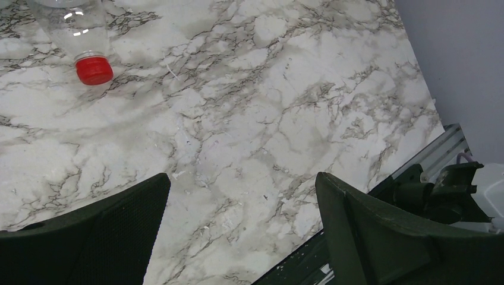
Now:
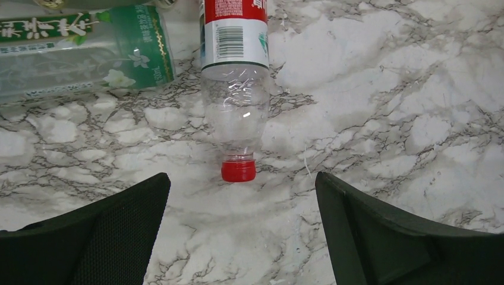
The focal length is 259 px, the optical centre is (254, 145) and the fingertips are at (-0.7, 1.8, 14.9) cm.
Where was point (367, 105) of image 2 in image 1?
[209, 13]
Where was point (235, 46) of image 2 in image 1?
out of view
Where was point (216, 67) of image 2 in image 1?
out of view
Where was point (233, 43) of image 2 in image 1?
out of view
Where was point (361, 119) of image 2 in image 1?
[207, 26]
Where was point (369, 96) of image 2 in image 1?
[208, 6]
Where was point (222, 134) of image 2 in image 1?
[72, 51]
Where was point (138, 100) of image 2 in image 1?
out of view
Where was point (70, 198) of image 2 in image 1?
out of view
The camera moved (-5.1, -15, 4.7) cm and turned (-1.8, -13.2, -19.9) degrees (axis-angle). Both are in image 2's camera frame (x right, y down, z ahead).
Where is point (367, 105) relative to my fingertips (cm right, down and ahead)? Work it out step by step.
In image 1: (209, 13)
Lens distortion: small
Corrected for the turn = (209, 13) rotated by (1.8, 13.2, 19.9) degrees = (318, 4)
Parallax in y = 4 - 105 = -101 px
Pixels from centre = 4 - 145 = -141 px
Depth = (focal length × move down - pixels from centre × move ahead) / parallax = (259 × (-15) - (-141) × 4.7) / (-101) = (-3885 - (-662.7)) / (-101) = -3222.3 / (-101) = 31.9 cm
Right of the camera ≈ 14.1 cm
Down from the camera ≈ -5.0 cm
Offset = (right, down, depth) - fingertips = (14.1, -5.0, 31.9) - (-0.7, 1.8, 14.9) = (14.8, -6.8, 17.0) cm
Between the fingers? no
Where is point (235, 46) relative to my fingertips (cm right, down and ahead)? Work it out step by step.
In image 1: out of view, so can't triangulate
Depth ≈ 20.9 cm
Right of the camera = (x - centre x) × depth / focal length = (235 - 254) × 20.9 / 259 = -1.5 cm
Down from the camera = (y - centre y) × depth / focal length = (46 - 145) × 20.9 / 259 = -8.0 cm
Offset = (right, down, depth) - fingertips = (-1.5, -8.0, 20.9) - (-0.7, 1.8, 14.9) = (-0.8, -9.8, 6.0) cm
Between the fingers? no
